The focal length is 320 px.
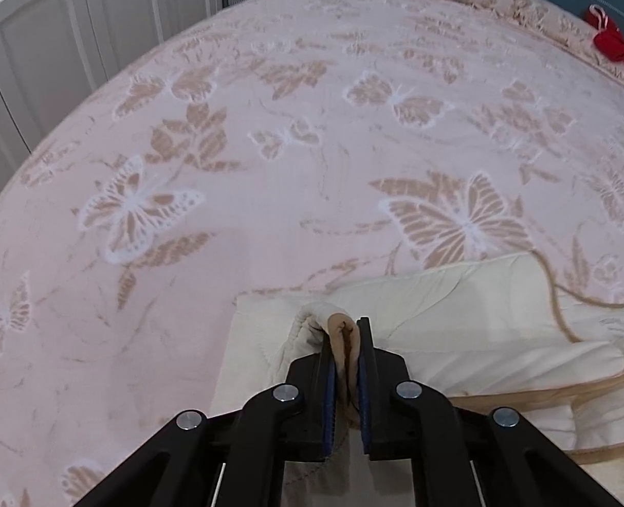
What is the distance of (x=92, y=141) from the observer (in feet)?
0.924

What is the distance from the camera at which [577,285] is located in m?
0.201

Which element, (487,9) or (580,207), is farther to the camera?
(487,9)

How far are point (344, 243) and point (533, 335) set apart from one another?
144mm

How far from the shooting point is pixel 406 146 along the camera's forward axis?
28.4 cm

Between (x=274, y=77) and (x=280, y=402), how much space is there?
1.242 ft

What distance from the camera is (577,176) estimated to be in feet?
0.919

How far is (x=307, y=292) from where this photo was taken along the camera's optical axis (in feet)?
0.654

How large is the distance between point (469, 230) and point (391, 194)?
70mm

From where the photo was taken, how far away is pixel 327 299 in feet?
0.643

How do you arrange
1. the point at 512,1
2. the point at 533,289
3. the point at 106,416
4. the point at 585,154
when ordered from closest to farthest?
the point at 106,416 < the point at 533,289 < the point at 585,154 < the point at 512,1

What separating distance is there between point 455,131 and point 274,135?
0.194 m

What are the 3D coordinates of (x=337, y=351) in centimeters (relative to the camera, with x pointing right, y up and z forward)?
(0.8, -3.2, 9.8)

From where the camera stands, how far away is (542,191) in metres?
0.260

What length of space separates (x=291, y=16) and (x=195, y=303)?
61.0 centimetres

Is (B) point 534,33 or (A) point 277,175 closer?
(A) point 277,175

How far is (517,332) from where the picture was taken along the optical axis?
16.1 centimetres

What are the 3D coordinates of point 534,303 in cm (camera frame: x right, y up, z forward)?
(14.6, -3.4, 16.9)

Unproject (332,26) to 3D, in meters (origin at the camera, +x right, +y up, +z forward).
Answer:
(0.028, 0.428, 0.486)

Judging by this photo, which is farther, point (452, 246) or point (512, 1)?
point (512, 1)

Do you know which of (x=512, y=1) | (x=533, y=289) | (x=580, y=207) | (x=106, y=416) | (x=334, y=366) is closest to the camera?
(x=334, y=366)

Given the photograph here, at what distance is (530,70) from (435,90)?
1.205 ft

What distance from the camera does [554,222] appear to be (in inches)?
9.35
